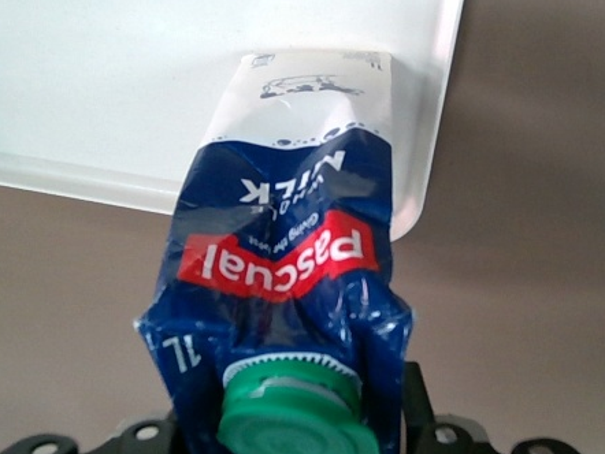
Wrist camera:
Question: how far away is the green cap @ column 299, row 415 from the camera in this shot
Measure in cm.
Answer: I'd say 10.6 cm.

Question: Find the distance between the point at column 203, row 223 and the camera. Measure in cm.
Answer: 13.4 cm, roughly.

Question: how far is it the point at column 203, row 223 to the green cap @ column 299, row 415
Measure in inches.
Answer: roughly 2.1 in

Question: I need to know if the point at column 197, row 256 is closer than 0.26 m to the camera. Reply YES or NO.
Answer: YES

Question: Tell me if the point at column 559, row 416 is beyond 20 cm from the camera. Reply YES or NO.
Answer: YES

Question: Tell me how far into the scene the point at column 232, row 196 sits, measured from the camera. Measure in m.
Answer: 0.145 m from the camera.

